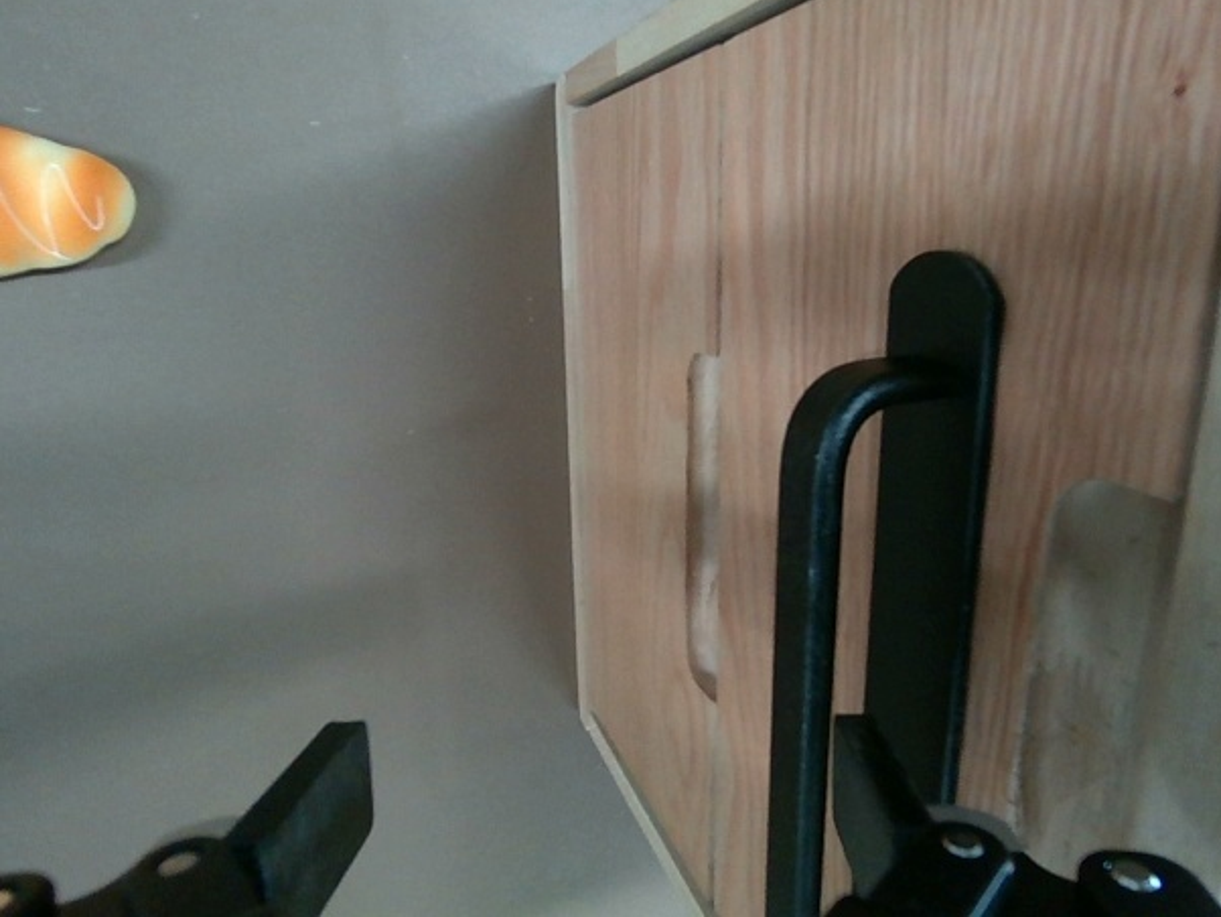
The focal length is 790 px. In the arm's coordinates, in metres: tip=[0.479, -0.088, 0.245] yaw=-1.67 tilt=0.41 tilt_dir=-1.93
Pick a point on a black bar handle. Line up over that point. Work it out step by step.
Black bar handle: at (812, 613)
Where the gripper would land: (435, 432)
Error right in the image: about 0.037 m
Error up in the image: about 0.022 m (as if seen from straight overhead; perspective puts the point's pixel below the landing spot)
Image right, in the arm's axes = (cos(yaw), sin(yaw)) = (cos(-1.67), sin(-1.67)) = (-0.099, -0.995)
Image up, in the arm's axes = (-sin(yaw), cos(yaw)) = (0.995, -0.099)
Move = error right * image right + error up * image up = 0.037 * (-0.099, -0.995) + 0.022 * (0.995, -0.099) = (0.018, -0.039) m
Goal = tip + move = (0.479, -0.088) + (0.018, -0.039) = (0.497, -0.127) m
Distance to move = sqrt(0.018^2 + (-0.039)^2) = 0.043 m
Lined up before the move (within 0.02 m)? 0.043 >= 0.02, so no
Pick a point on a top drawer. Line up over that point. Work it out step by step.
Top drawer: at (1055, 248)
Where the gripper would land: (435, 432)
Error right in the image: about 0.068 m
Error up in the image: about 0.090 m
Image right, in the arm's axes = (cos(yaw), sin(yaw)) = (cos(-1.67), sin(-1.67)) = (-0.099, -0.995)
Image up, in the arm's axes = (-sin(yaw), cos(yaw)) = (0.995, -0.099)
Move = error right * image right + error up * image up = 0.068 * (-0.099, -0.995) + 0.090 * (0.995, -0.099) = (0.083, -0.077) m
Goal = tip + move = (0.479, -0.088) + (0.083, -0.077) = (0.562, -0.165) m
Distance to move = sqrt(0.083^2 + (-0.077)^2) = 0.113 m
Lined up before the move (within 0.02 m)? 0.113 >= 0.02, so no
